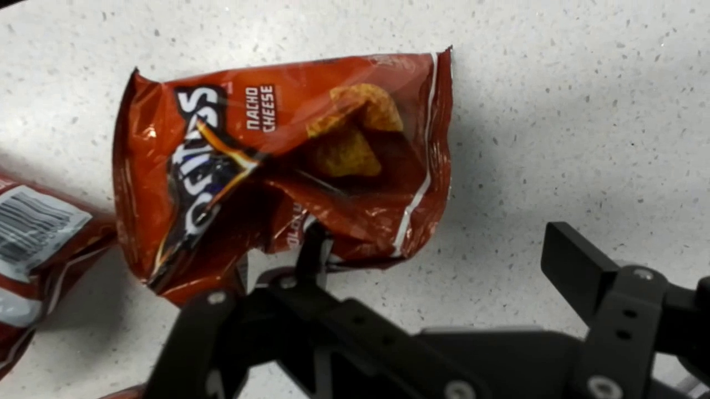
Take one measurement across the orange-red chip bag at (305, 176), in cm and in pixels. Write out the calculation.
Physical size ≈ 12.8 cm
Opposite edges: (115, 190), (449, 167)
Apparent size = √((449 - 115)² + (190 - 167)²) = 335 px
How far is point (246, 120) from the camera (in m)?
0.15
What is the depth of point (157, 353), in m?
0.22
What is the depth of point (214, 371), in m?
0.09
